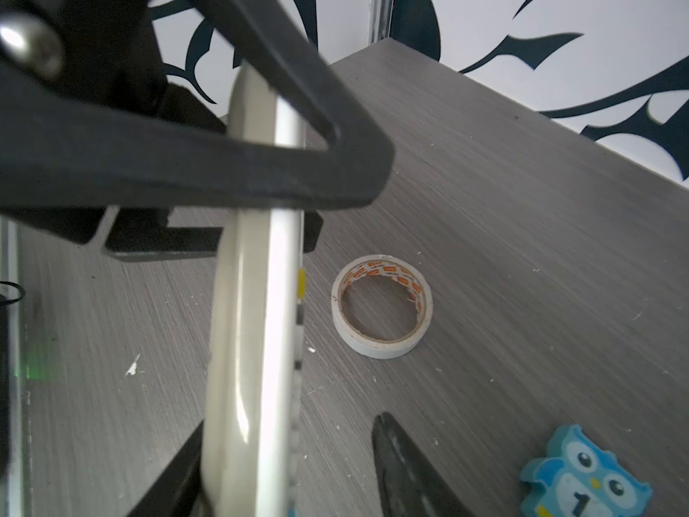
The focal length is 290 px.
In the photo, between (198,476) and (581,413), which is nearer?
(198,476)

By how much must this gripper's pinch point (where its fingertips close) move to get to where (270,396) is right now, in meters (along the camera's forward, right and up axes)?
(-0.035, 0.001, 0.025)

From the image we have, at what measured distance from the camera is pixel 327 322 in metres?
0.288

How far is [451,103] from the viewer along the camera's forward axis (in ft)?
1.590

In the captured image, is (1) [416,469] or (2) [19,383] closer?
(1) [416,469]

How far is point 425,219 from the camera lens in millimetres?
361

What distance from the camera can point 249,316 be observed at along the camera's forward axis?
0.192ft

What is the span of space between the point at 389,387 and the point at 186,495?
0.222 meters

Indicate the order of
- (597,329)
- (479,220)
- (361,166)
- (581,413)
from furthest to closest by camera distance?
(479,220) > (597,329) > (581,413) > (361,166)

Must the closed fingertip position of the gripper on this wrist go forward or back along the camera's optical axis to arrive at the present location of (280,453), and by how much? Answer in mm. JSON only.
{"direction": "back", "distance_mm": 36}

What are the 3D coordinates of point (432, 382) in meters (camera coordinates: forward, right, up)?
(0.265, 0.074, -0.102)

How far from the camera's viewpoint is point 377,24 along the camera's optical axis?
2.025ft

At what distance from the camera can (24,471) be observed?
0.207 m

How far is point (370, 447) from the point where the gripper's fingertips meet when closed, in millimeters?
173

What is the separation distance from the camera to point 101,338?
0.270m

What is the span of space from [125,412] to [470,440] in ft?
0.978

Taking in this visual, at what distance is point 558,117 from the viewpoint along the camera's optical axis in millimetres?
484

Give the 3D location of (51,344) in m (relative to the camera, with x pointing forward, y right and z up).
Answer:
(0.264, -0.315, -0.087)

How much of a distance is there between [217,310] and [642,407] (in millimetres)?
341

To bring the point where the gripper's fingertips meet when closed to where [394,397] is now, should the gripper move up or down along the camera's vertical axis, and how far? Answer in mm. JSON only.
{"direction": "down", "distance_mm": 61}

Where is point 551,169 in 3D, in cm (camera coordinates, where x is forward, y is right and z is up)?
(40.7, 25.1, 10.3)

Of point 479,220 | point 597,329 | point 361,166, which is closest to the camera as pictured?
point 361,166

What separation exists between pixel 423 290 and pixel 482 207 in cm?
15.1

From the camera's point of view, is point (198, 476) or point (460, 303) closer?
point (198, 476)

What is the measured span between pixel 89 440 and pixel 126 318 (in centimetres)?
10.9

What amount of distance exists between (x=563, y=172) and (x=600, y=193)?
4.2cm

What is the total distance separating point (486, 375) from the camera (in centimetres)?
27.1
